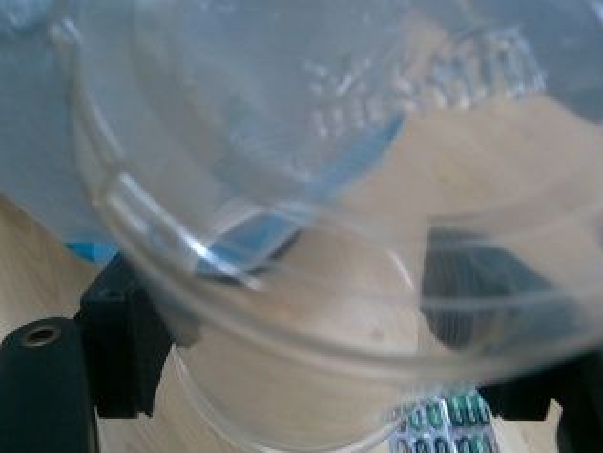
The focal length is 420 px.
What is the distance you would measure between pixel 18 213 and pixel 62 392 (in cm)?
40.9

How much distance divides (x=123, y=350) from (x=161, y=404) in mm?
270

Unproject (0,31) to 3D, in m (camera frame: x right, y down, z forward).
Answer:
(-0.077, -0.050, 0.100)

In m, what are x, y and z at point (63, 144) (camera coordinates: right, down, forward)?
(-0.079, -0.027, 0.132)

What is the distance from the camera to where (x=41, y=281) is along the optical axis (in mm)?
347

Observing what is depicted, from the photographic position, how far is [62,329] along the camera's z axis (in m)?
0.064

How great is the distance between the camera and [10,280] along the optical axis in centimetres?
34.8

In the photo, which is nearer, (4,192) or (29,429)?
(29,429)

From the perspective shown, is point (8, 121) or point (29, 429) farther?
point (8, 121)

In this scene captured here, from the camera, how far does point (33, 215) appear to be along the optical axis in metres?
0.189

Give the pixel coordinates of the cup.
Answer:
(357, 190)

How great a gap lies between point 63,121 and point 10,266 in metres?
0.305

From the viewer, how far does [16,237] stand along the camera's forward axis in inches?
14.47

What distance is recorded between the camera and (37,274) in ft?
1.150

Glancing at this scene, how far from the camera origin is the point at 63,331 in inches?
2.50

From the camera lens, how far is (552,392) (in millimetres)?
75
